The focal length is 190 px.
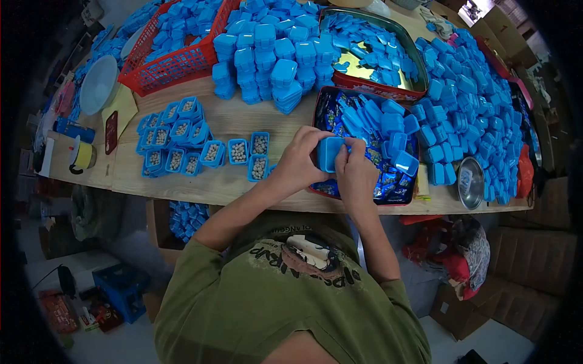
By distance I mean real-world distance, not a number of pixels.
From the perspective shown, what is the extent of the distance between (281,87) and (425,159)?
409 mm

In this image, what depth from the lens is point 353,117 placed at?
15.26 inches

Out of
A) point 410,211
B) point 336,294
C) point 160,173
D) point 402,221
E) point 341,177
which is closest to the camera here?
point 336,294

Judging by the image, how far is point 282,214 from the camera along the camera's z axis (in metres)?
0.423

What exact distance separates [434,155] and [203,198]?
61.1 cm

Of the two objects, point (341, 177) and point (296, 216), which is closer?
point (341, 177)

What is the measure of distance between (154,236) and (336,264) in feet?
3.786

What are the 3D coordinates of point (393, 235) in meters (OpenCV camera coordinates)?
(0.680, 0.344, 1.178)

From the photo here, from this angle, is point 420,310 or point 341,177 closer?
point 341,177

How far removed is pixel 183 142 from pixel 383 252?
49.5 centimetres

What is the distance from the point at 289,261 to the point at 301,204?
0.538 ft

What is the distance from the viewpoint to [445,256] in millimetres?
708

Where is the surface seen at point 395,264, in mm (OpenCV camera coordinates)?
(201, 161, 325)

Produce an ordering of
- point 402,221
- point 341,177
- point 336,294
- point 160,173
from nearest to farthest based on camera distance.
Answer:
1. point 336,294
2. point 341,177
3. point 160,173
4. point 402,221

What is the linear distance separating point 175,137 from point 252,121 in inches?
7.69

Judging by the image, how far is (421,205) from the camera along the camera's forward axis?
0.429 meters

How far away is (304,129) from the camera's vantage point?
298 mm

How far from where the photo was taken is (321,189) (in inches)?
15.89

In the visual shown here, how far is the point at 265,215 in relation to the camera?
43.2 cm

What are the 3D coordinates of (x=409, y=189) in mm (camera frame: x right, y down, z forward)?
(259, 6, 378)

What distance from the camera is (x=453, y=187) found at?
42.6cm

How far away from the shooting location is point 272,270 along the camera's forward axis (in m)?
0.243

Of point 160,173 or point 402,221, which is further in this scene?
point 402,221
